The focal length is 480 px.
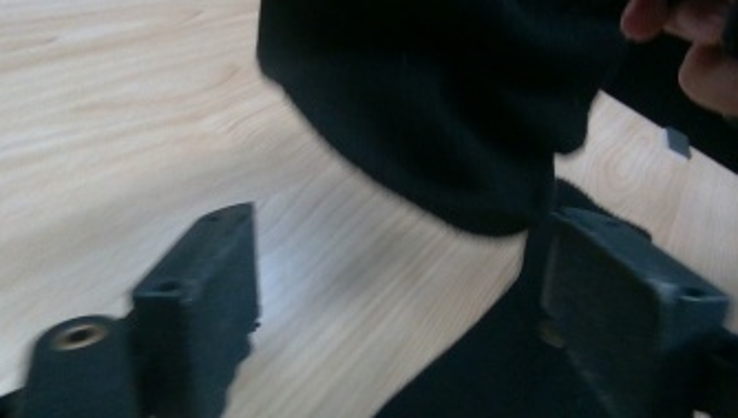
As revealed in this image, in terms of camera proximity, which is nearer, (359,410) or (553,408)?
(359,410)

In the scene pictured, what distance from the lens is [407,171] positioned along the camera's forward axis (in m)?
0.092

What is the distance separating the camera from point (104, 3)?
299 millimetres

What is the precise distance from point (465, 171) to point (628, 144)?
1.241ft

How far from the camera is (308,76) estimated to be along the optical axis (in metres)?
0.088

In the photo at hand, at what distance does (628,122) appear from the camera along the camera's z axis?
0.445 meters

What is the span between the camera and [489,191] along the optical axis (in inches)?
3.80

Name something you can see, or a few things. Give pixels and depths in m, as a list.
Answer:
- dangling sock [434, 91]: 0.090 m

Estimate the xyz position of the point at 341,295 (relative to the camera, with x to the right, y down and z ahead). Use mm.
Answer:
(-12, 36, 201)

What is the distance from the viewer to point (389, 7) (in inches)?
3.38

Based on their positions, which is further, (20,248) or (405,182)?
(20,248)

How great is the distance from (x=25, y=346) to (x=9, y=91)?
0.136 m

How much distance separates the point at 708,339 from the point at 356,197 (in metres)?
0.191

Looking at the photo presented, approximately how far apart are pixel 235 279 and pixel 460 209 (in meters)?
0.045

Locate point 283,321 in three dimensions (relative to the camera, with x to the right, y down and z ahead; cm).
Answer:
(-3.3, 4.4, 18.4)

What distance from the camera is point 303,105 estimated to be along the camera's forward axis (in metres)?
0.089

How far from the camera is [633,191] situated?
0.353m

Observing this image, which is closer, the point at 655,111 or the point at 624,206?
the point at 624,206
